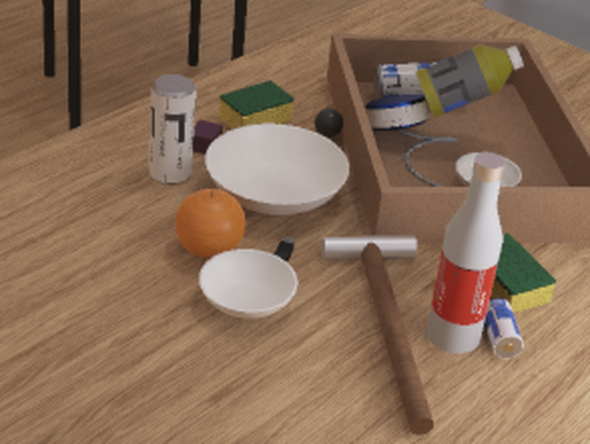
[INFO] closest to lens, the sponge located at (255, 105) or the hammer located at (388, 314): the hammer
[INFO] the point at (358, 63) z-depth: 1.7 metres
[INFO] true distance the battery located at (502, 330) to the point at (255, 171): 0.4 metres
